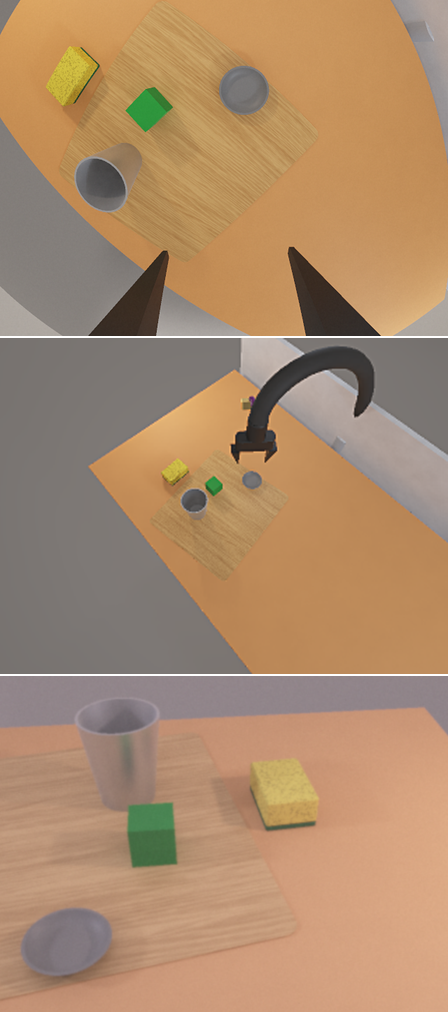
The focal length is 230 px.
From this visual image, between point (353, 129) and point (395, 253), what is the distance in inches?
16.76

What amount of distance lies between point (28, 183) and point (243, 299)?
1829mm

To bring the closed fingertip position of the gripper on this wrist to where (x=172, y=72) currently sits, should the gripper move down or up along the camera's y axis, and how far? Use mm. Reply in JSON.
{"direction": "up", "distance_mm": 199}

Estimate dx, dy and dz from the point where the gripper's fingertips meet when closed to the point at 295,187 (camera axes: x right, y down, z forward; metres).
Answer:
(0.129, -0.016, 0.277)

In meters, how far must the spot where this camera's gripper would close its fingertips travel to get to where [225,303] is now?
0.52

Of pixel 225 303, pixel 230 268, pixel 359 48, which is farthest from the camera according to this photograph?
pixel 225 303

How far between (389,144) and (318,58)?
0.733ft

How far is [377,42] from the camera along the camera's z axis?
300mm

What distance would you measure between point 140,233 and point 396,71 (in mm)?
602

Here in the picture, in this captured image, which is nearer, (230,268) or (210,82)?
(210,82)

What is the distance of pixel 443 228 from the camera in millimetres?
474

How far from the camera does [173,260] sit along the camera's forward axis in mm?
486

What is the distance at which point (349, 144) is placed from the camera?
37.6 cm

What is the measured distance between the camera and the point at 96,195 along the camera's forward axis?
325 mm

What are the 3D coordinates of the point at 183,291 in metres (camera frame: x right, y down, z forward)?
(-0.106, 0.319, 0.533)

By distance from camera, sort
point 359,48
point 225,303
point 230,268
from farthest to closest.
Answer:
1. point 225,303
2. point 230,268
3. point 359,48

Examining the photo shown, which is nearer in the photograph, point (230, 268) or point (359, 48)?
point (359, 48)

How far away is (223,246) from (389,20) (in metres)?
0.55

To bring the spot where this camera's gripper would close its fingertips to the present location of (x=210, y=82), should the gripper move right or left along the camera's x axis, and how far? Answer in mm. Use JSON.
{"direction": "left", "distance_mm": 23}

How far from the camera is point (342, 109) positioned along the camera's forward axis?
1.154ft

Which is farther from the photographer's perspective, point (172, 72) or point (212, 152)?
point (212, 152)

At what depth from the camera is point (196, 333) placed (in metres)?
2.13

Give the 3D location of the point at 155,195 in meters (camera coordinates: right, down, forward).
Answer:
(-0.127, 0.050, 0.415)

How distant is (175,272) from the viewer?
502 millimetres

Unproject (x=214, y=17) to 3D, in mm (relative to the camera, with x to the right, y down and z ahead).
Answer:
(-14, -226, 298)

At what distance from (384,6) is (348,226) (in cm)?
45.4

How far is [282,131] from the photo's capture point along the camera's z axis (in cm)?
36.7
